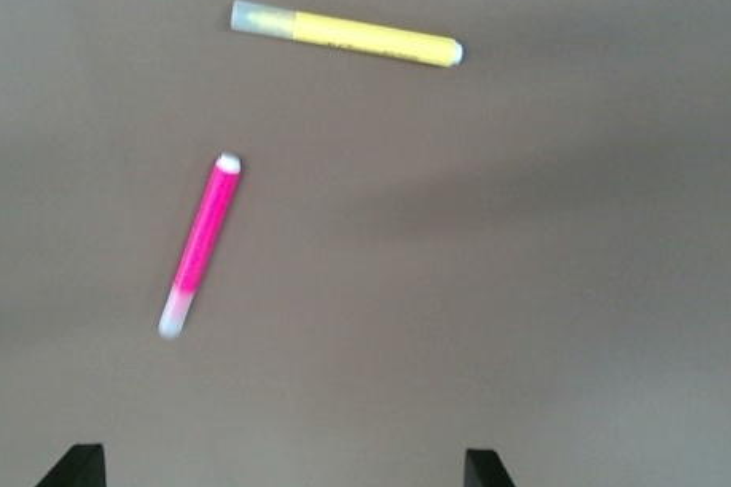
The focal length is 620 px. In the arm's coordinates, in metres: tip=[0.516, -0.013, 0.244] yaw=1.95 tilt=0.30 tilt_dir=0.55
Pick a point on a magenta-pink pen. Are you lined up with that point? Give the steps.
Magenta-pink pen: pixel (223, 179)
Where the gripper would land: (289, 178)
Offset right in the image ≈ -0.041 m
Offset up in the image ≈ 0.003 m
Image right, in the arm's axes = (cos(yaw), sin(yaw)) = (cos(1.95), sin(1.95)) = (-0.370, 0.929)
Image up, in the arm's axes = (-sin(yaw), cos(yaw)) = (-0.929, -0.370)
Move = offset right × image right + offset up × image up = -0.041 × (-0.370, 0.929) + 0.003 × (-0.929, -0.370) = (0.012, -0.039) m
New position = tip + move = (0.516, -0.013) + (0.012, -0.039) = (0.528, -0.052) m
Length of the move = √(0.012² + (-0.039)²) = 0.041 m
Lined up (within 0.02 m)? 0.041 ≥ 0.02, so no
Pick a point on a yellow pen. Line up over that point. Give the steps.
Yellow pen: pixel (255, 19)
Where the gripper would land: (289, 178)
Offset right in the image ≈ -0.016 m
Offset up in the image ≈ 0.096 m
Image right, in the arm's axes = (cos(yaw), sin(yaw)) = (cos(1.95), sin(1.95)) = (-0.370, 0.929)
Image up, in the arm's axes = (-sin(yaw), cos(yaw)) = (-0.929, -0.370)
Move = offset right × image right + offset up × image up = -0.016 × (-0.370, 0.929) + 0.096 × (-0.929, -0.370) = (-0.083, -0.050) m
New position = tip + move = (0.516, -0.013) + (-0.083, -0.050) = (0.433, -0.063) m
Length of the move = √((-0.083)² + (-0.050)²) = 0.097 m
Lined up to begin with (within 0.02 m)? 0.097 ≥ 0.02, so no
